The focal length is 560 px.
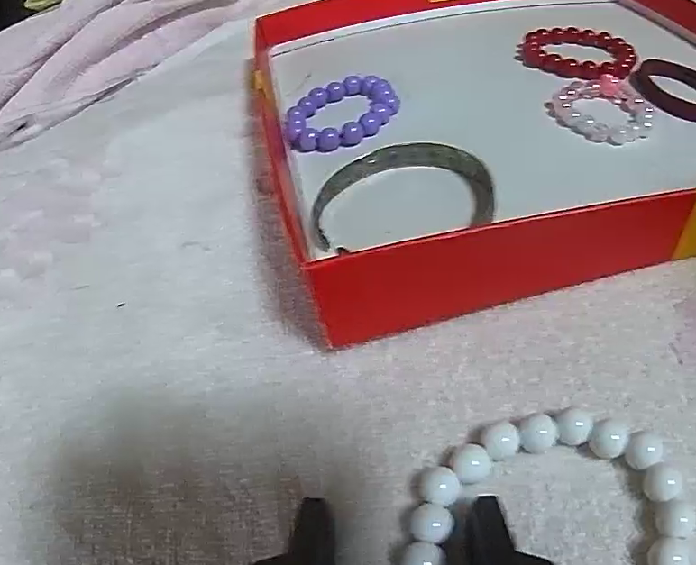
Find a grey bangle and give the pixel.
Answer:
(405, 186)

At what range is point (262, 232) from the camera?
0.683 feet

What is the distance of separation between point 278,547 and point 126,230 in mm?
164

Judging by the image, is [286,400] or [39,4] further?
[39,4]

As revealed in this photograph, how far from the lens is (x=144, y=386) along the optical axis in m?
0.163

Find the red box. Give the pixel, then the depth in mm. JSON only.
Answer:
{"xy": [576, 262], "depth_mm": 147}

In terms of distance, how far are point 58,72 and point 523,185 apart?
432 millimetres

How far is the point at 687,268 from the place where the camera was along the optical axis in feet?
0.499

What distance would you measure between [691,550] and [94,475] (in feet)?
0.522

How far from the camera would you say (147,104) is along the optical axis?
336mm

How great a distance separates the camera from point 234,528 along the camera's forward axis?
124 mm

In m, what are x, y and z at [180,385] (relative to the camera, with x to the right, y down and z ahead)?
(-0.051, 0.030, 0.161)

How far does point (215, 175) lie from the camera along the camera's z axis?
0.247 meters

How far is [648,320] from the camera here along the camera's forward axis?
142 mm

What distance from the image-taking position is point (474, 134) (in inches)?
8.52

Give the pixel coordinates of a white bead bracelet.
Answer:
(576, 426)

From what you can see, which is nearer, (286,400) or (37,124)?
(286,400)

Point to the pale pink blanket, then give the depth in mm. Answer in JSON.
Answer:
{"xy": [34, 341], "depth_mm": 191}

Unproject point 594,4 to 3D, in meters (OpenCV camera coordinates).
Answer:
(0.168, -0.207, 0.333)

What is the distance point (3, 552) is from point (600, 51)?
34.4 cm

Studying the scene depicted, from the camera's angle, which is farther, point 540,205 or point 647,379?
point 540,205
